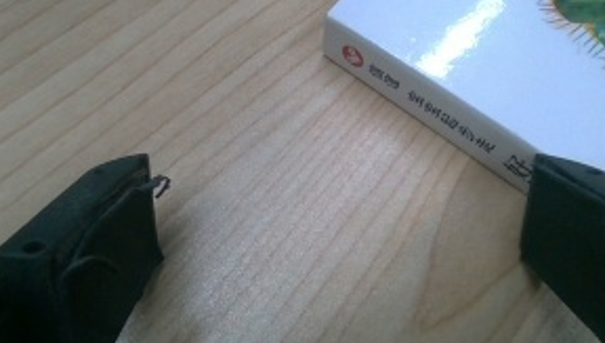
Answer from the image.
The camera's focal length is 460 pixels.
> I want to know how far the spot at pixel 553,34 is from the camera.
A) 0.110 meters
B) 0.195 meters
A
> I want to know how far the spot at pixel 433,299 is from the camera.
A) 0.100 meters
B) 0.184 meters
A
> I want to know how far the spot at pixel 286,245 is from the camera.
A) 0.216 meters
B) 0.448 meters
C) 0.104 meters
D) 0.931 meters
C
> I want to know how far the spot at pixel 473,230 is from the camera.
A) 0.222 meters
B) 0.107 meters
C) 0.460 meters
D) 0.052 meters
B
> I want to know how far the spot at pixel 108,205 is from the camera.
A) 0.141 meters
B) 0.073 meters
B
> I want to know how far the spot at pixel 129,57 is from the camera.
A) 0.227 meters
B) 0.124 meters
B
